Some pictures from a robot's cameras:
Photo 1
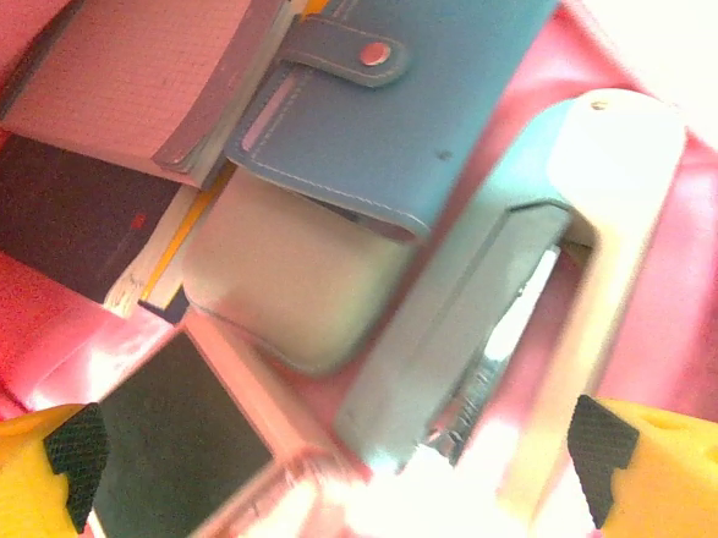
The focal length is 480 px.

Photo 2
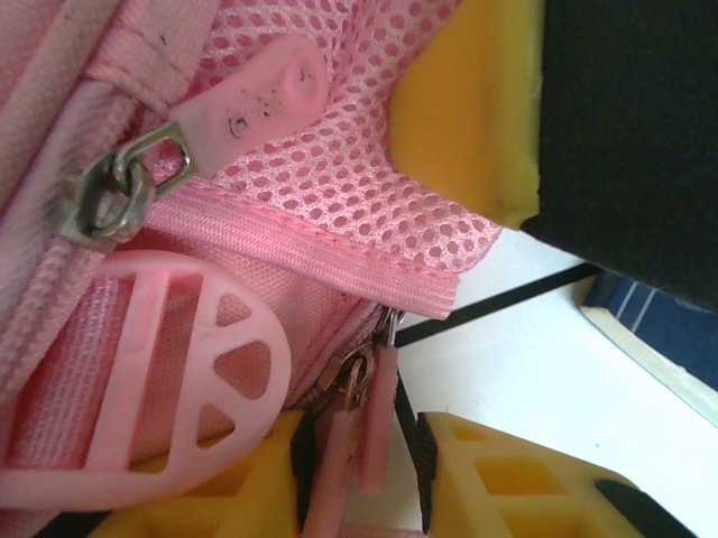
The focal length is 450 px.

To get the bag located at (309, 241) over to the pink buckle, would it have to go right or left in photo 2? Left
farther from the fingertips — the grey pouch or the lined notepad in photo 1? The lined notepad
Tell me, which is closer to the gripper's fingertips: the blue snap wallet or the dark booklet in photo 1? The blue snap wallet
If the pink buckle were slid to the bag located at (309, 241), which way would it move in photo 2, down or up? Up
